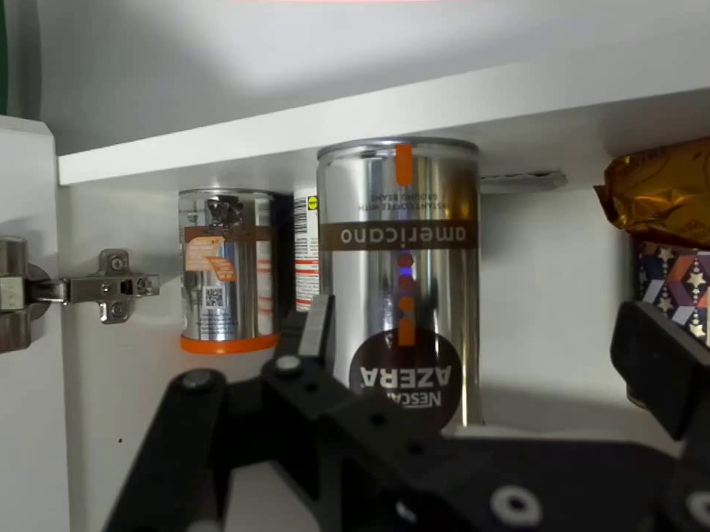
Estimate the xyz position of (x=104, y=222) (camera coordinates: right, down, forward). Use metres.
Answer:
(-0.172, -0.030, 0.349)

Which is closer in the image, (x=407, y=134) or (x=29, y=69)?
(x=407, y=134)

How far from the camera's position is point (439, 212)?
205 mm

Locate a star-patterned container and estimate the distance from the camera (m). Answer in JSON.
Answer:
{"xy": [674, 277], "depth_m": 0.302}

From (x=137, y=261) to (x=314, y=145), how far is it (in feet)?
0.71

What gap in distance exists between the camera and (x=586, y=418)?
40.4 centimetres

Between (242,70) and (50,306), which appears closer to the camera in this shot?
(50,306)

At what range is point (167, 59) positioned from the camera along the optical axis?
26.67 inches

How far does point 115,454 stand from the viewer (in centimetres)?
35.9

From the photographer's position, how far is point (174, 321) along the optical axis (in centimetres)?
39.7

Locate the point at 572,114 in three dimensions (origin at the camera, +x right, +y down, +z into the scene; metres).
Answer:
(0.072, -0.050, 0.166)

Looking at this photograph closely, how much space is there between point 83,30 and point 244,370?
0.69 metres

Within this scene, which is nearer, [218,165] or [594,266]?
[218,165]

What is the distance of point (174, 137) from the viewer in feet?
0.84

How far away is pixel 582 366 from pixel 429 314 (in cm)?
25.6

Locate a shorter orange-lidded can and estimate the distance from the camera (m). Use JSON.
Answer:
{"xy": [228, 277], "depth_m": 0.362}

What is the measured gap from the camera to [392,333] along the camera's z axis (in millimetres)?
204

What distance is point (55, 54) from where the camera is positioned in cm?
82.8

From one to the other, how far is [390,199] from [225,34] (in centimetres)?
51.3
